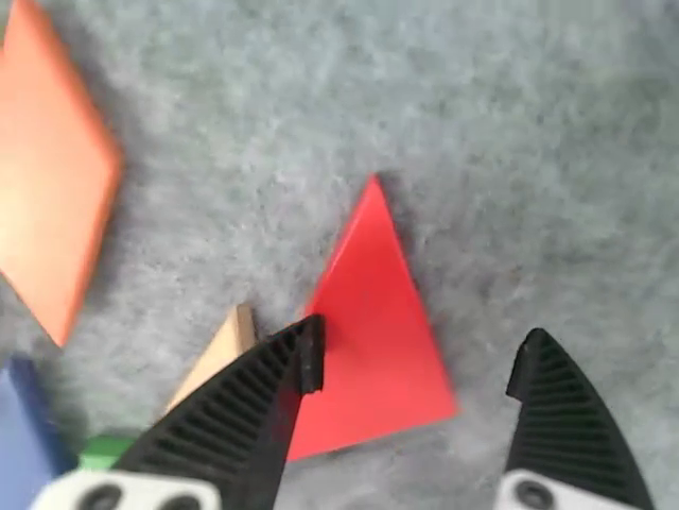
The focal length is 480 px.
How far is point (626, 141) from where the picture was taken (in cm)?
10.8

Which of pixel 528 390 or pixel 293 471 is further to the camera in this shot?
pixel 293 471

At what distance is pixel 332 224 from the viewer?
116 mm

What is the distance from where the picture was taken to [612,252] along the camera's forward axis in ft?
0.39

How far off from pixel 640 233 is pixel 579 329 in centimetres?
2.9

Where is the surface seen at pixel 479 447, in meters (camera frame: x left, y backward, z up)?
(-0.042, -0.142, -0.058)

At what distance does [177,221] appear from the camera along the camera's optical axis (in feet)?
0.38

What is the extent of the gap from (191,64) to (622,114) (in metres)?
0.09

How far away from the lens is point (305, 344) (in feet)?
0.36

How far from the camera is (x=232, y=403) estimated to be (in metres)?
0.09

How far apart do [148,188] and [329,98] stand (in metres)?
0.05

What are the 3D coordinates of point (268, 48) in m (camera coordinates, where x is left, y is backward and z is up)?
(0.014, -0.101, 0.042)

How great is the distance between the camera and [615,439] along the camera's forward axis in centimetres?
8.3

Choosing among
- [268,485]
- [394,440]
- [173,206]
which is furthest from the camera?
[394,440]

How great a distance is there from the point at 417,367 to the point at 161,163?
3.16 inches

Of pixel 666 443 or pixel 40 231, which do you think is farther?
pixel 666 443

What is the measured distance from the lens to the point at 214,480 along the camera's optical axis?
77mm

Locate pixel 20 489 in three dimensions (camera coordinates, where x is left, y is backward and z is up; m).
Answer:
(0.091, -0.139, -0.069)

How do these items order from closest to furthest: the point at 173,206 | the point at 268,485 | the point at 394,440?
the point at 268,485
the point at 173,206
the point at 394,440

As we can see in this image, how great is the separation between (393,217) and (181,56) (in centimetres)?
5.8

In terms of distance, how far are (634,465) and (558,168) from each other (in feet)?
0.20

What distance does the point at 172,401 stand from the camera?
13.5 cm
